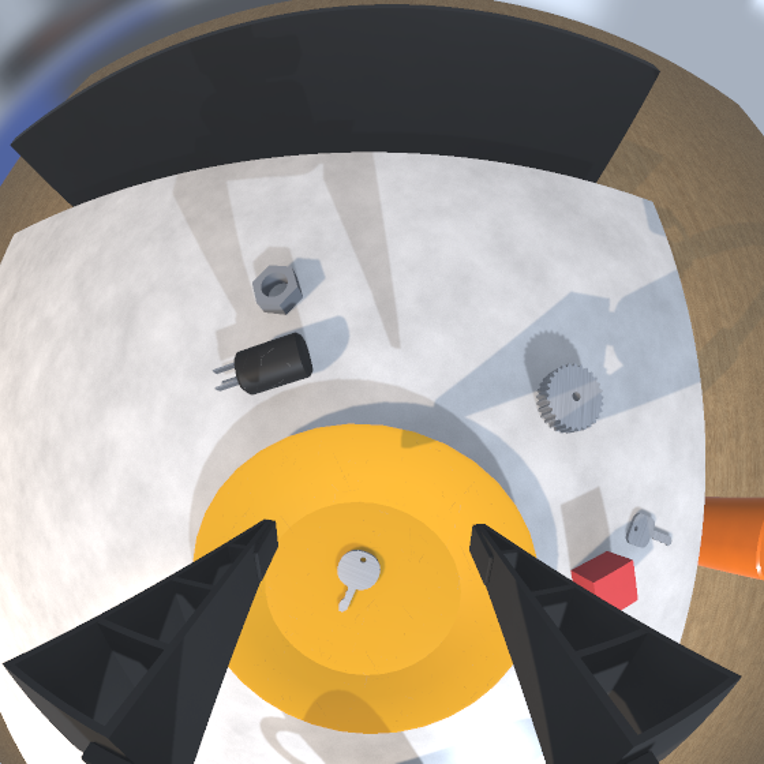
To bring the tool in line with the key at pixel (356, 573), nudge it left.
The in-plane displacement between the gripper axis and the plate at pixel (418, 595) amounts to 0.03 m right and 0.08 m down.
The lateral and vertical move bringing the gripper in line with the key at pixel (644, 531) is 0.20 m right and 0.05 m down.
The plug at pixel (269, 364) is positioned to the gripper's left.
